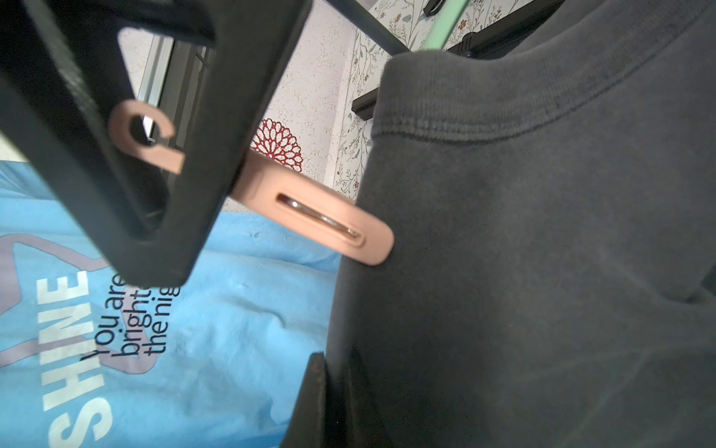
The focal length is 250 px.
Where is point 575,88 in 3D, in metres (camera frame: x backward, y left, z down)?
(-0.083, -0.078, -0.041)

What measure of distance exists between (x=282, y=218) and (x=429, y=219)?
47 mm

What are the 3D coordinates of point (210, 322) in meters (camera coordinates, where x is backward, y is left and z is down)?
(-0.263, 0.136, 0.098)

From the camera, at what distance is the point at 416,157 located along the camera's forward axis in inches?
3.15

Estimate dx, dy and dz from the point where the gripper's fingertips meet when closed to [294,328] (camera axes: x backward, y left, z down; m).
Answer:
(-0.196, 0.054, 0.066)

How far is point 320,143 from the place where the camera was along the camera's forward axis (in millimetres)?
647

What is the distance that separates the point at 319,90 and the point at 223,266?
50.6cm

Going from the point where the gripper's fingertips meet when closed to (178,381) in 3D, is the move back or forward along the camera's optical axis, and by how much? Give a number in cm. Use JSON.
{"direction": "forward", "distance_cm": 12.1}

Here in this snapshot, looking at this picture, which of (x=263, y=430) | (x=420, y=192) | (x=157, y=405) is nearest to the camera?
(x=420, y=192)

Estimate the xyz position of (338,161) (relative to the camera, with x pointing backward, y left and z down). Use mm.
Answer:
(-667, 7, -151)

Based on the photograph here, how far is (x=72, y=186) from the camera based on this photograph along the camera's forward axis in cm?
5.0

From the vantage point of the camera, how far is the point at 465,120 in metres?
0.08

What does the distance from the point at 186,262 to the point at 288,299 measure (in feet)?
0.87

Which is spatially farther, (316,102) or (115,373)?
(316,102)

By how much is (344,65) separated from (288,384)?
696 millimetres

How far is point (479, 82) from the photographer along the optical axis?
0.266ft

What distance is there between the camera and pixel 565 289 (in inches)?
3.44

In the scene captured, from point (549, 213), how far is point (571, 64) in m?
0.05

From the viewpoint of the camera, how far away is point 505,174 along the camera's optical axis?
8.4 cm

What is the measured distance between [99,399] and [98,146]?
22.8 cm

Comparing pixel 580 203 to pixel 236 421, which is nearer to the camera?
pixel 580 203

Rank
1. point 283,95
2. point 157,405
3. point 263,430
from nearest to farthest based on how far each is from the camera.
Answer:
point 157,405, point 263,430, point 283,95

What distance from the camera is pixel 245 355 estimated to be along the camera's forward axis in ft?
0.85

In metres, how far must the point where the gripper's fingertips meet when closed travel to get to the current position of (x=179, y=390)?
0.20

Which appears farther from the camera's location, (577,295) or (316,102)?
(316,102)

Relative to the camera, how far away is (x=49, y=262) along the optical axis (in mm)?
221

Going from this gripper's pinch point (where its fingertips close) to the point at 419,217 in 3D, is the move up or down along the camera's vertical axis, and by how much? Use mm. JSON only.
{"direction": "up", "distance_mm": 52}
